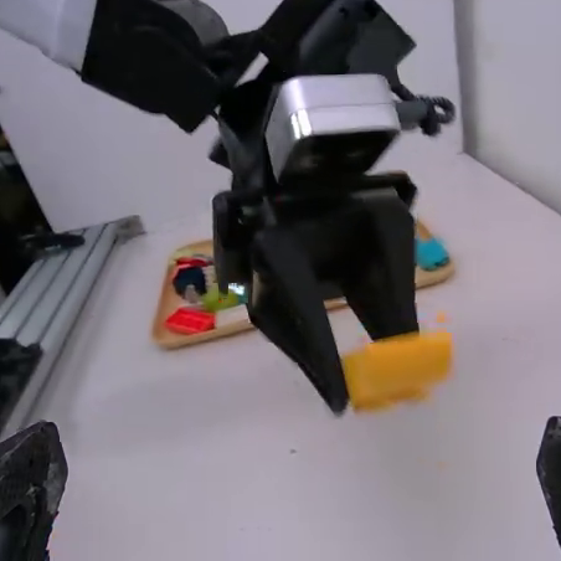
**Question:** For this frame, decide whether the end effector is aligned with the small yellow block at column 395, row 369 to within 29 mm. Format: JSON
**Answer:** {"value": false}

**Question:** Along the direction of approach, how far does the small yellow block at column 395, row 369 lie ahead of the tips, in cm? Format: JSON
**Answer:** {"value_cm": 6.3}

